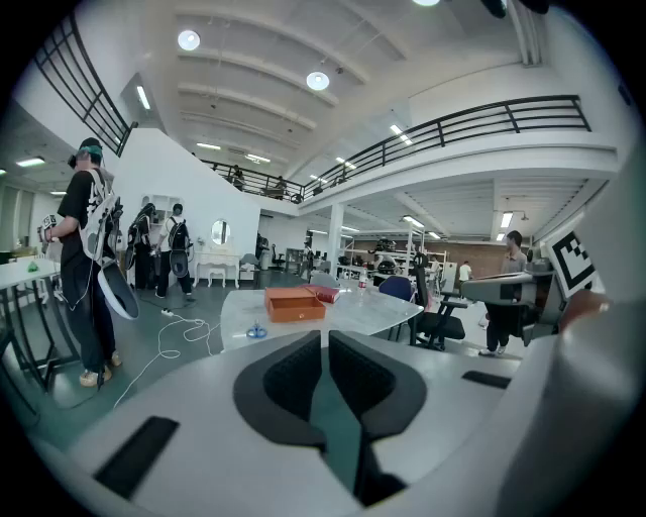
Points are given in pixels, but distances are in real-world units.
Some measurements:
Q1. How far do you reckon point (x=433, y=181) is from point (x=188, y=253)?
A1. 427 cm

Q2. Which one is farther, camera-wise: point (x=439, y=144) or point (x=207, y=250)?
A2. Point (x=207, y=250)

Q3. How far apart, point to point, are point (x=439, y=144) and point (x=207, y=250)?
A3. 511 cm

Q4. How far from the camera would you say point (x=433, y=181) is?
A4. 193 cm

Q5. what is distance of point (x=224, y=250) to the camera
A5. 327 cm

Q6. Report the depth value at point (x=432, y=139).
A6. 206 cm

